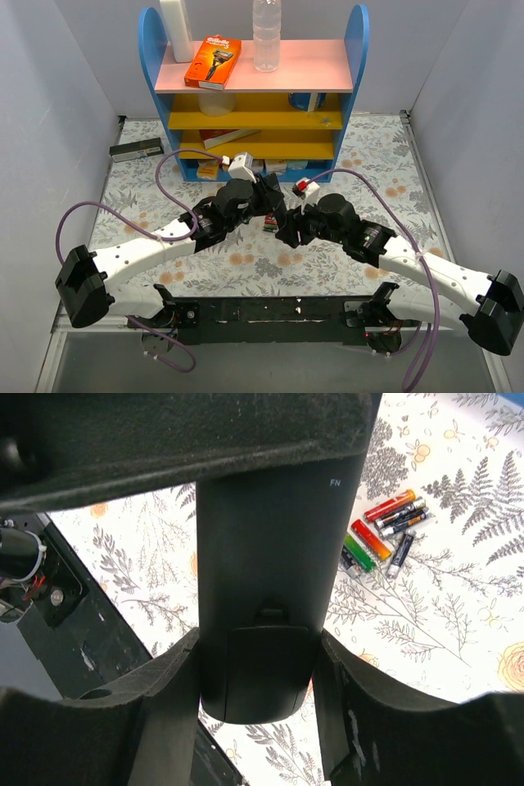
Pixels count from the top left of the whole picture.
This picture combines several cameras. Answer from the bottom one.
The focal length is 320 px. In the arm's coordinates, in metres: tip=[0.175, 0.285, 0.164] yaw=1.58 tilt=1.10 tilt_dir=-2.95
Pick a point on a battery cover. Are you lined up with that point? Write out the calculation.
Battery cover: pixel (266, 667)
Going straight down, the gripper lands at: (259, 634)
Gap right in the picture ≈ 0.013 m
Gap up in the picture ≈ -0.014 m
Picture right, in the arm's axes = (cos(yaw), sin(yaw)) = (cos(1.58), sin(1.58)) = (-0.009, 1.000)
Picture up, in the arm's axes = (-sin(yaw), cos(yaw)) = (-1.000, -0.009)
Move = gap right × picture right + gap up × picture up = 0.013 × (-0.009, 1.000) + (-0.014) × (-1.000, -0.009) = (0.014, 0.013) m
Target = tip + move = (0.175, 0.285) + (0.014, 0.013) = (0.189, 0.298) m
Length of the move = √(0.014² + 0.013²) = 0.019 m
Lined up (within 0.02 m)? 0.019 < 0.02, so yes
